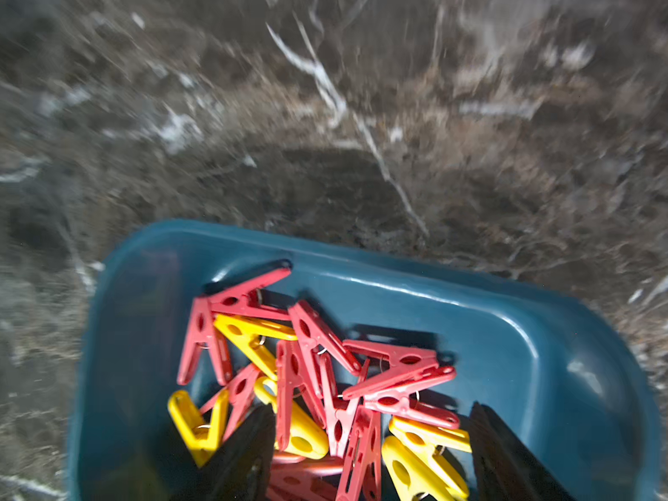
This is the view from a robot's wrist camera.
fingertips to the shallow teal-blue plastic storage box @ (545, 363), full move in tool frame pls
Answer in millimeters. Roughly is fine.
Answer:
Right by 98 millimeters; down by 37 millimeters; forward by 57 millimeters
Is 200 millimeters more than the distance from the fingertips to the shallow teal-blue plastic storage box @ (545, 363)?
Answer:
Yes
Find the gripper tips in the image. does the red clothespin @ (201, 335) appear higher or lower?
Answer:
Higher
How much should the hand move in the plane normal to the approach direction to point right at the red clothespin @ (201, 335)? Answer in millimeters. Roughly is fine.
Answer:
Left by 109 millimeters; down by 39 millimeters
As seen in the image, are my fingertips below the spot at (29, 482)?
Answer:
No
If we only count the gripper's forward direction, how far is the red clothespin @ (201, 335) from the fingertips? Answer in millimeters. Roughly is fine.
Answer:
Approx. 80 millimeters
